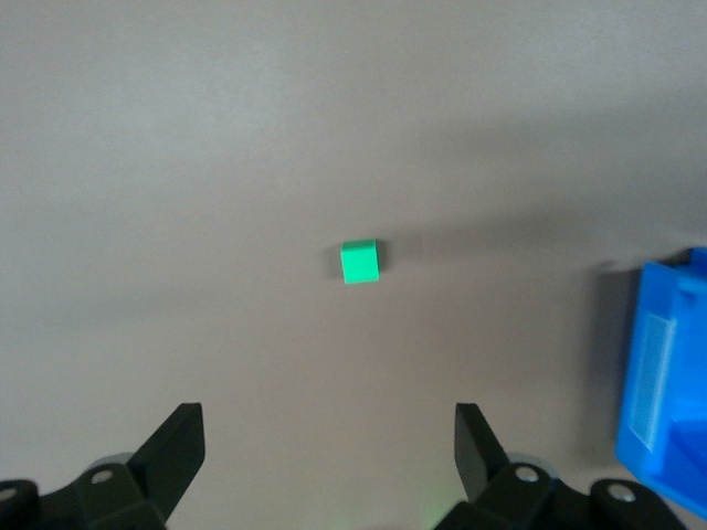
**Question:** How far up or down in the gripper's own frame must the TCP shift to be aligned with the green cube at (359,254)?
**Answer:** Up by 0.055 metres

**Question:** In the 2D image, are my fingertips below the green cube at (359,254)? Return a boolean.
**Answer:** True

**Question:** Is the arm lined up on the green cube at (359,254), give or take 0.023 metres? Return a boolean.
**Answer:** False

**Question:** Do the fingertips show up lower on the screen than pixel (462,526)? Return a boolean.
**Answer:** False

